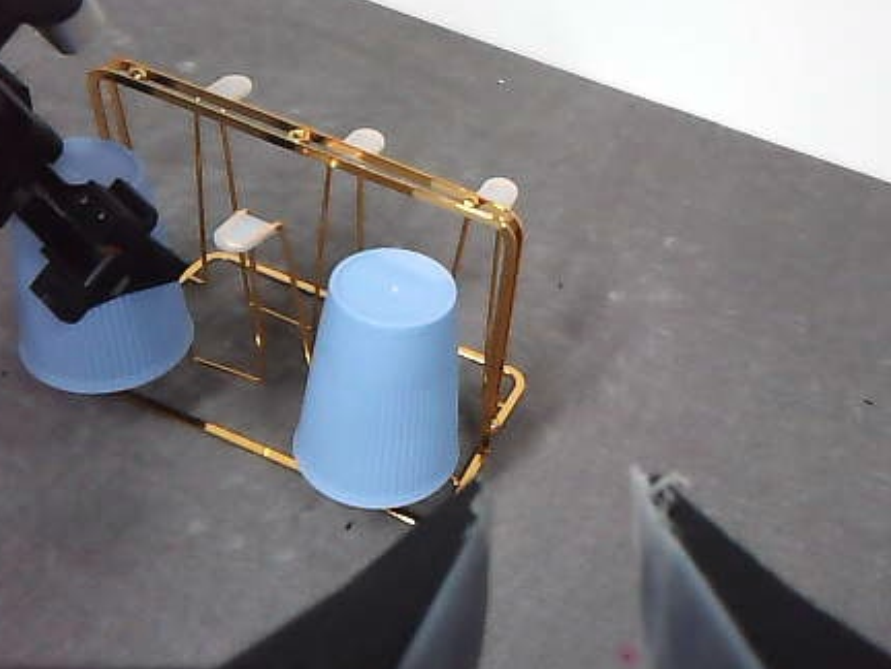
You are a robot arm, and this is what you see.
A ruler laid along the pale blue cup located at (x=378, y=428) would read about 122 mm.
